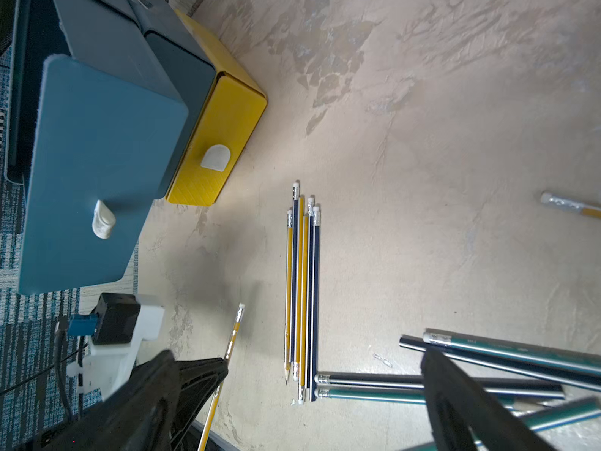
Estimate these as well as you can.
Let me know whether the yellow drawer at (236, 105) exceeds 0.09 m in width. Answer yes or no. no
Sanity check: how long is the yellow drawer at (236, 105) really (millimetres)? roughly 178 mm
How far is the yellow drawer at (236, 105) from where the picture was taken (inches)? roughly 12.4 in
